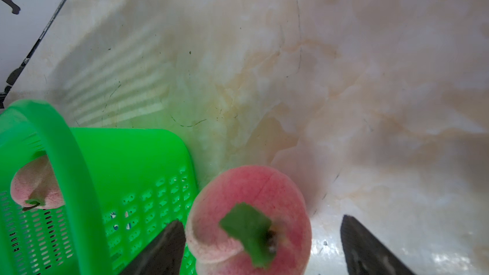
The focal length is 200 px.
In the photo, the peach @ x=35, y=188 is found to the left of the gripper.
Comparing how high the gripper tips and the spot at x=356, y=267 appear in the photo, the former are higher.
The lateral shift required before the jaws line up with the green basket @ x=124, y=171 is 0.090 metres left.
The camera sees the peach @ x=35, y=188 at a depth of 0.260 metres.
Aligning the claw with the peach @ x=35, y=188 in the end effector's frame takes 0.305 metres left and 0.105 metres down.
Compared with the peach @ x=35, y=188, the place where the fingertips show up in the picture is lower.
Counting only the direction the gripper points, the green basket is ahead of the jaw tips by 0.035 metres.
